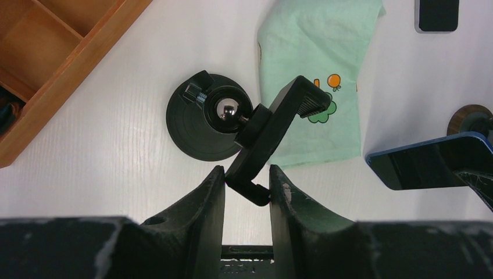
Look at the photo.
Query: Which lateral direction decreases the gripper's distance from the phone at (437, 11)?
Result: right
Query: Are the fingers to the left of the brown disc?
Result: yes
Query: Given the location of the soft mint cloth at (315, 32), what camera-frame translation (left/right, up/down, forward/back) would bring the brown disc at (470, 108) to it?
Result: 0.275 m to the left, 0.086 m up and 0.088 m back
